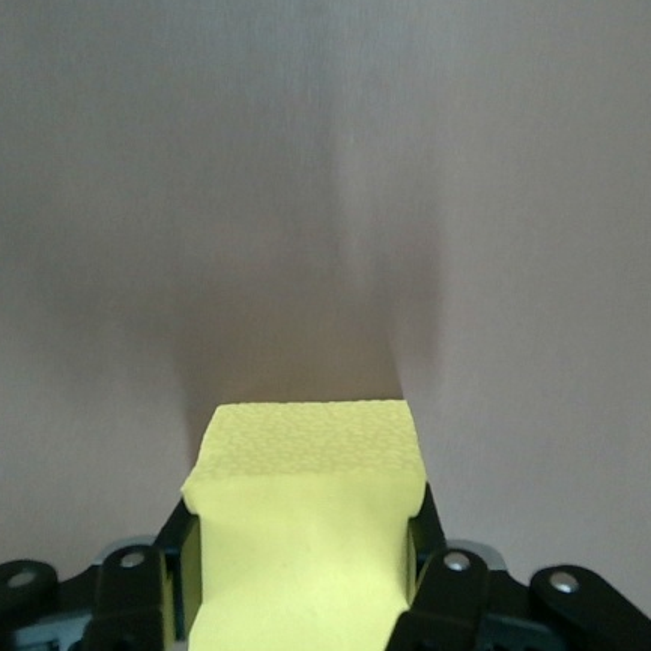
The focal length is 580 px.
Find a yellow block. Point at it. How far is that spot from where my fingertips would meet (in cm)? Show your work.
Where the fingertips would meet: pixel (309, 532), depth ≈ 16.4 cm
Yellow block: pixel (305, 492), depth ≈ 12.8 cm
Ahead = object depth - fingertip depth = 12.8 - 16.4 = -3.6 cm
Right of the fingertips ≈ 0.1 cm
Down from the fingertips ≈ -2.2 cm
Total distance = √(ahead² + right² + down²) = √((-3.6)² + 0.1² + (-2.2)²) = 4.2 cm
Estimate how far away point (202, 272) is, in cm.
18.0
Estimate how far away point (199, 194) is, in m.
0.177
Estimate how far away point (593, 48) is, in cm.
18.1
